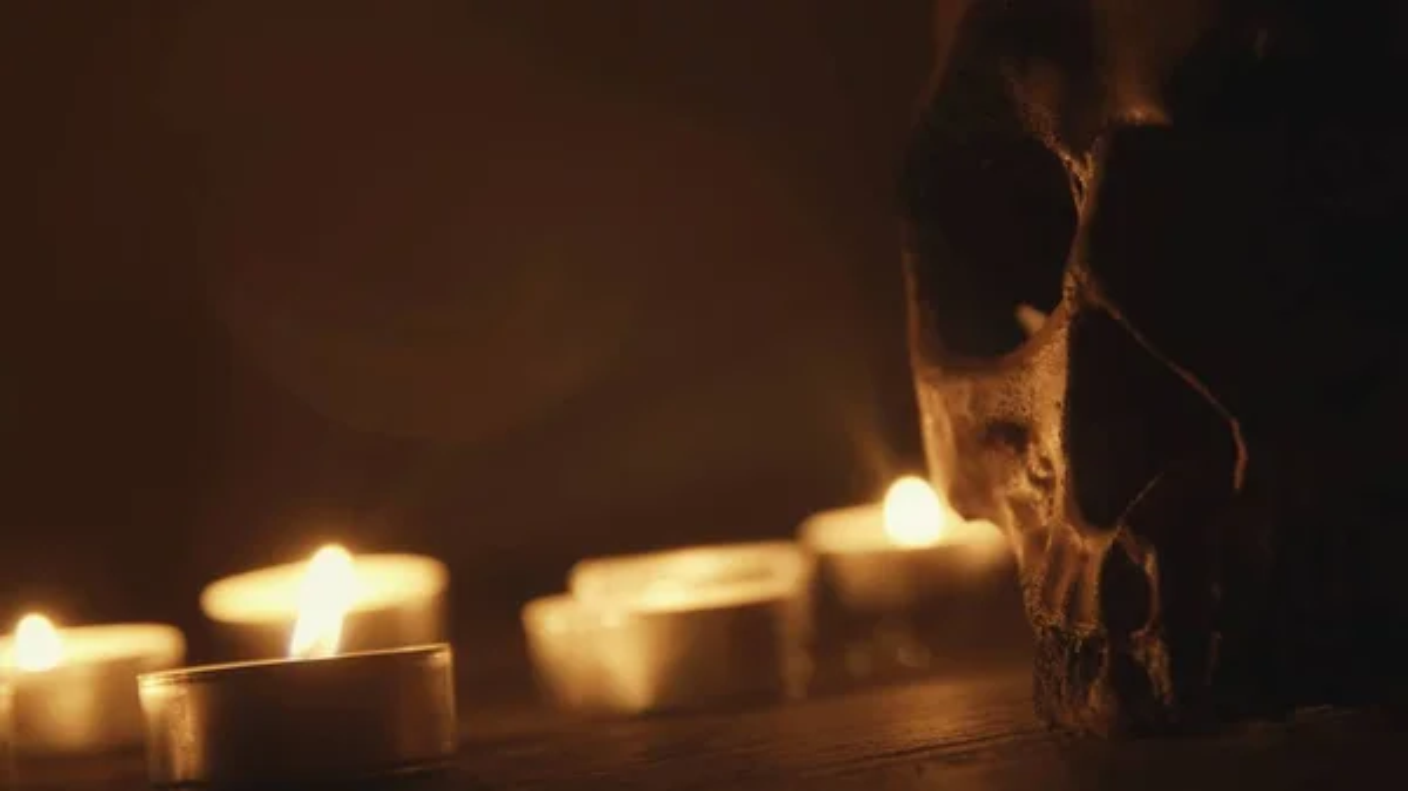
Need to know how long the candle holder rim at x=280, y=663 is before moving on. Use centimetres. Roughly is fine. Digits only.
4

